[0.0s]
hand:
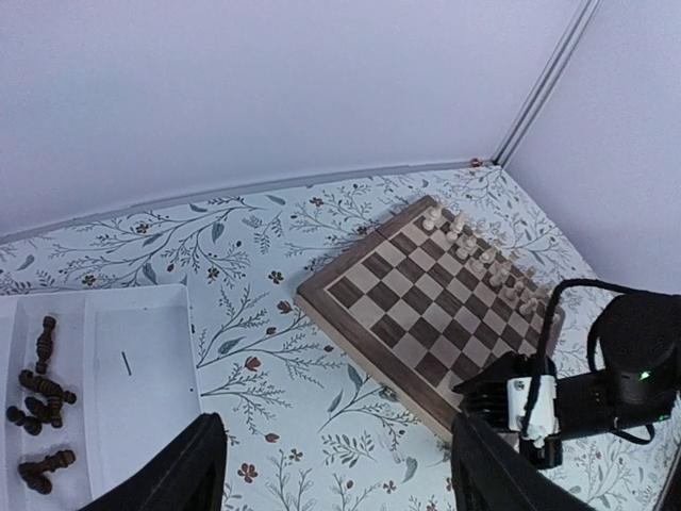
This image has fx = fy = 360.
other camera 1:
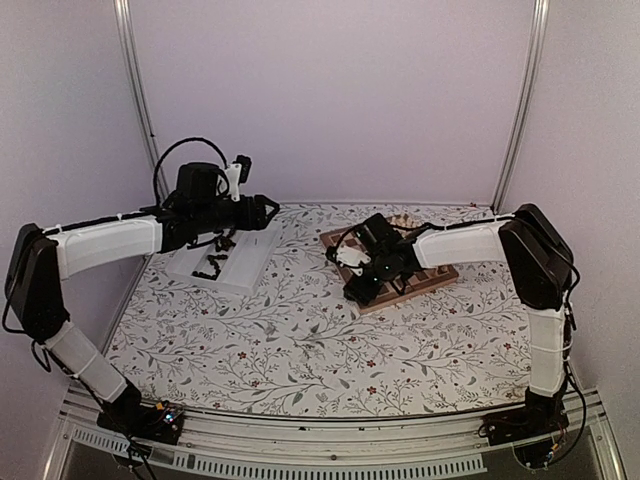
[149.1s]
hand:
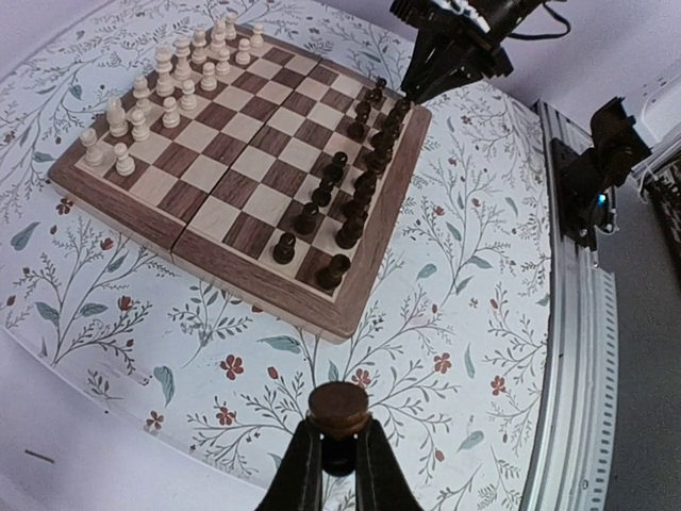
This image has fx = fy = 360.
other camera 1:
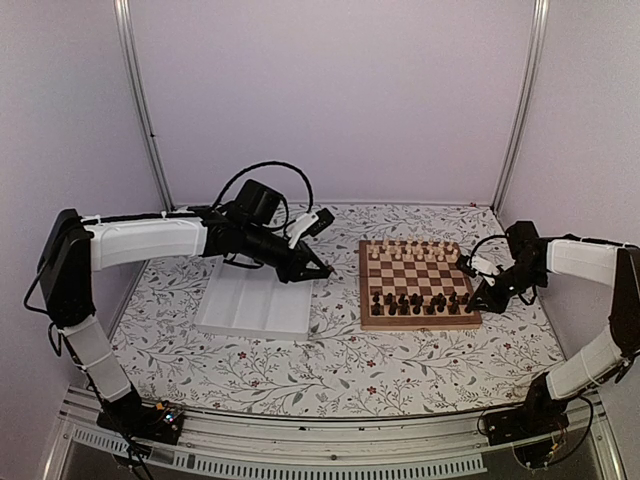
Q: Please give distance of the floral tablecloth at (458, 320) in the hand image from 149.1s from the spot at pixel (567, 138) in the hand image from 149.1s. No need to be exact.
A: The estimated distance from the spot at pixel (567, 138) in the hand image from 149.1s to the floral tablecloth at (458, 320) in the hand image from 149.1s is 46cm.
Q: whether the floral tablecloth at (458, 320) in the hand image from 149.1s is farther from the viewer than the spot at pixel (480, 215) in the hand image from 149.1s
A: no
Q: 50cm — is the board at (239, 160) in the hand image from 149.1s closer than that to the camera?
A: yes
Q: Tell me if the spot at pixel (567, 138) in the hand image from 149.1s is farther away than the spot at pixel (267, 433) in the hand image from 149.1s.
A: yes
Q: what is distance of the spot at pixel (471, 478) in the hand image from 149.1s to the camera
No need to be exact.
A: Along the camera's viewing axis, the spot at pixel (471, 478) in the hand image from 149.1s is 24cm out.
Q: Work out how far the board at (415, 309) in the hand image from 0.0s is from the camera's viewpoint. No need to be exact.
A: The board at (415, 309) in the hand image from 0.0s sits 40cm from the camera.
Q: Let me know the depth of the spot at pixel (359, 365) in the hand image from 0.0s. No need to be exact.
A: The spot at pixel (359, 365) in the hand image from 0.0s is at a depth of 36cm.
